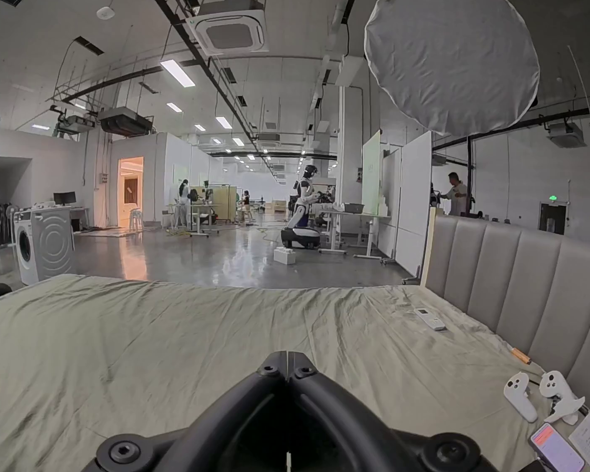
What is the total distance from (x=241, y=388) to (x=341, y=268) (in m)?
3.179

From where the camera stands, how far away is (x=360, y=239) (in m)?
4.928

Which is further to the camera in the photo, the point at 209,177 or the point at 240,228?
the point at 209,177

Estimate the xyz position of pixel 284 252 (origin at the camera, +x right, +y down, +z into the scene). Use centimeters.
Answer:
(-14.1, 22.6, 320.4)

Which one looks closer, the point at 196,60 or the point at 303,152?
the point at 196,60

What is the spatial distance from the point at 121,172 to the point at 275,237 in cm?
550.5

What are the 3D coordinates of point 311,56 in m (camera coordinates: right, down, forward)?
(0.452, -4.755, 5.131)

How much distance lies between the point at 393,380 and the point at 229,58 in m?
7.328

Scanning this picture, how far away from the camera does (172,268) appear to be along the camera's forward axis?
2869mm

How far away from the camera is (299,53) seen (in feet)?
16.556

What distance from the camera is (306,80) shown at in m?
5.934

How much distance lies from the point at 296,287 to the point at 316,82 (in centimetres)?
607.2

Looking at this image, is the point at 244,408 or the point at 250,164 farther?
the point at 250,164

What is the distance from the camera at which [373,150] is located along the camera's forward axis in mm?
3959

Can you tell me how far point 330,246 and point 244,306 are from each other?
12.190 ft

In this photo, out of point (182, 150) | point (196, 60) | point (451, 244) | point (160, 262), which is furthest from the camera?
point (182, 150)

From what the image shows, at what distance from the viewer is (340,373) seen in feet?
1.502

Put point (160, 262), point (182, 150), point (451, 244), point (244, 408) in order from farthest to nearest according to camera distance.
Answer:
point (182, 150), point (160, 262), point (451, 244), point (244, 408)

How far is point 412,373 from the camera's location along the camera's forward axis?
1.446 feet

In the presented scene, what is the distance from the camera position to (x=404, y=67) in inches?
34.15

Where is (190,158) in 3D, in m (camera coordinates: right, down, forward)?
(-3.473, -2.654, 7.224)

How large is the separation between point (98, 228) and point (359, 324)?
780.8 centimetres

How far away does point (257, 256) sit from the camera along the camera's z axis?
144.18 inches
